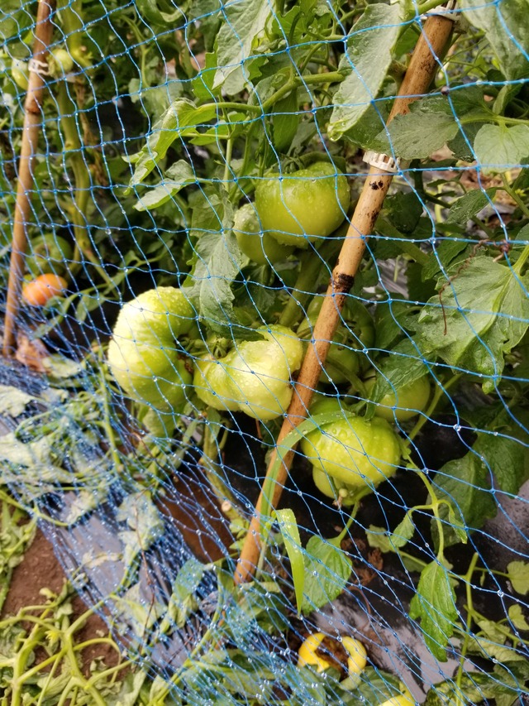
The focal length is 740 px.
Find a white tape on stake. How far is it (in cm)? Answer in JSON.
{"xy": [384, 161], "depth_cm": 46.0}
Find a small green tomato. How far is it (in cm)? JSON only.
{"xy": [354, 450], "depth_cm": 52.9}
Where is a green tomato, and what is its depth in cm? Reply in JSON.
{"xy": [153, 348], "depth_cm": 60.4}
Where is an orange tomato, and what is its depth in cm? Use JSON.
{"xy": [43, 289], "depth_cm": 90.5}
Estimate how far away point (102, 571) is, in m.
0.713
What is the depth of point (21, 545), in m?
0.730
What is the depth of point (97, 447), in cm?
80.9
